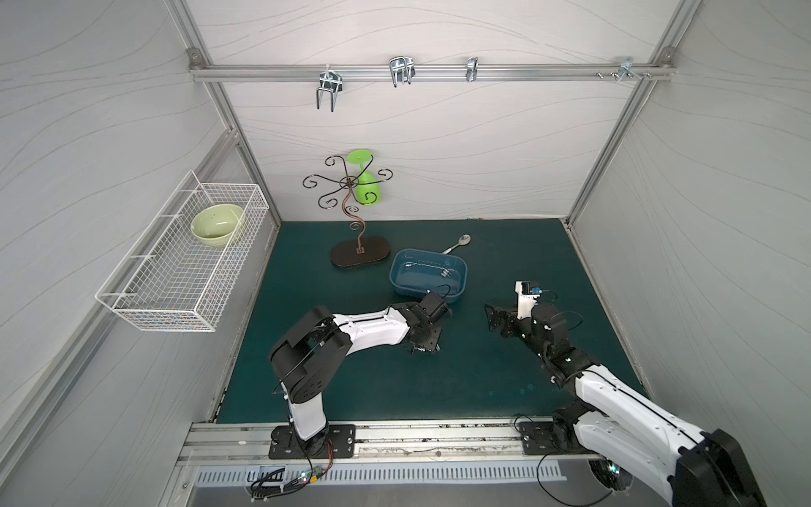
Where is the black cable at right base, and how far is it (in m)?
(545, 455), 0.680 m
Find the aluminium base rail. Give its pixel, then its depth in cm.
(378, 442), 76.1 cm
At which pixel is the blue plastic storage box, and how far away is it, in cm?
(411, 271), 110.5 cm
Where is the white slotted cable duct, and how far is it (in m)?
(513, 472), 0.715 m
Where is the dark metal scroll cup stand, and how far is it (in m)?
(348, 256), 1.093 m
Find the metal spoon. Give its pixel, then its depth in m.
(464, 239), 1.162 m
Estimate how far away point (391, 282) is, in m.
0.980
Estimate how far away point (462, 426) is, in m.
0.784
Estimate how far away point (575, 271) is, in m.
1.112
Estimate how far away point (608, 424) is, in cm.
60.9
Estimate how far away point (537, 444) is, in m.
0.744
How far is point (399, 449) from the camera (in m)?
0.740
